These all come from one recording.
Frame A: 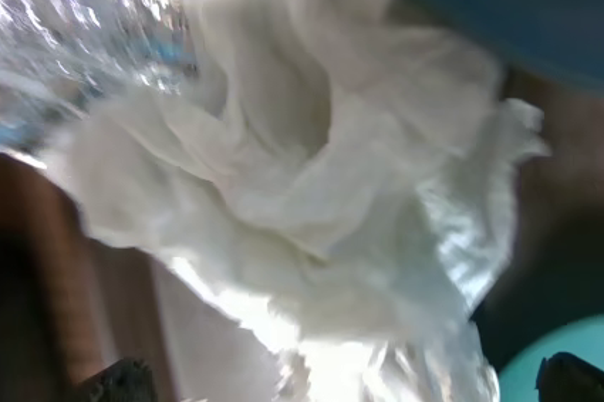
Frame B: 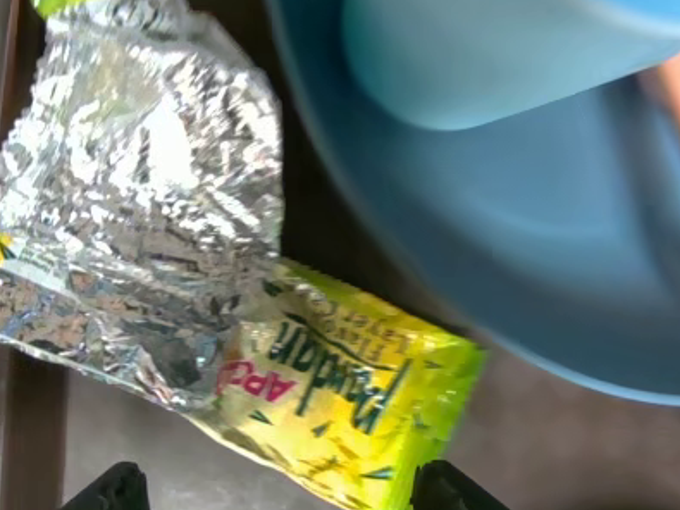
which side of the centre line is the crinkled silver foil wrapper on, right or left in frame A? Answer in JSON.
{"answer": "left"}
